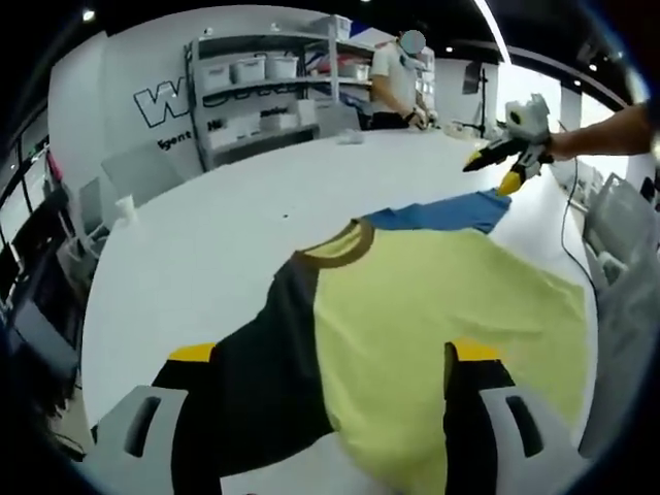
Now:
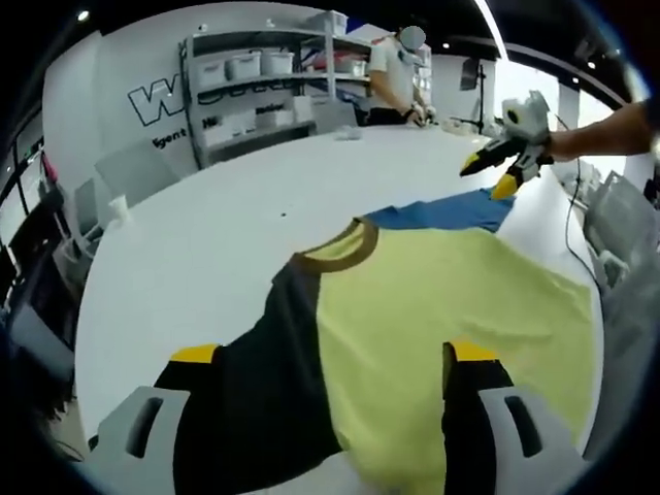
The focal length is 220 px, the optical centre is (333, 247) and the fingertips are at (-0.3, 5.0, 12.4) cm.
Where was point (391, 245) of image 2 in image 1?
[387, 245]
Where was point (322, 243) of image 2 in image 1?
[321, 242]
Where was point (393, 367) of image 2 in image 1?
[386, 359]
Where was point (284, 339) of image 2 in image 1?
[284, 337]
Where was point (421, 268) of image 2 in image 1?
[414, 266]
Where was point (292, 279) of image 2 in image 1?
[293, 276]
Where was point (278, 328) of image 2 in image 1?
[279, 322]
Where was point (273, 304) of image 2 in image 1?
[274, 298]
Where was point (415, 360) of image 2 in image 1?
[408, 353]
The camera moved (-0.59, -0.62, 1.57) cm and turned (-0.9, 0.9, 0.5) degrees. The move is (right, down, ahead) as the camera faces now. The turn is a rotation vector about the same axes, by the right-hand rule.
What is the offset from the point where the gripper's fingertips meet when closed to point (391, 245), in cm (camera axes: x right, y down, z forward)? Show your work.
In image 1: (387, 245)
Lens distortion: small
With the camera's turn undone = (387, 245) rotated by (0.9, -0.9, -0.5) degrees = (383, 241)
Parallax in x = 383 − 391 = -8 px, too small to triangulate
Estimated depth ≈ 28.8 cm
Right of the camera = (x − centre x) × depth / focal length = (391 − 333) × 28.8 / 220 = 7.6 cm
Down from the camera = (y − centre y) × depth / focal length = (245 − 247) × 28.8 / 220 = -0.3 cm
From the fingertips = (right, down, depth) − fingertips = (7.6, -0.3, 28.8) − (-0.3, 5.0, 12.4) = (7.9, -5.3, 16.4) cm
Between the fingers? no
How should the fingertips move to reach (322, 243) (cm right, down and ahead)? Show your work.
In image 1: (321, 242)
Lens distortion: small
With the camera's turn undone = (321, 242) rotated by (0.9, -0.9, -0.5) degrees = (317, 239)
Parallax in x = 317 − 322 = -5 px, too small to triangulate
Estimated depth ≈ 30.3 cm
Right of the camera = (x − centre x) × depth / focal length = (322 − 333) × 30.3 / 220 = -1.5 cm
Down from the camera = (y − centre y) × depth / focal length = (243 − 247) × 30.3 / 220 = -0.6 cm
From the fingertips = (right, down, depth) − fingertips = (-1.5, -0.6, 30.3) − (-0.3, 5.0, 12.4) = (-1.2, -5.6, 17.9) cm
Between the fingers? no
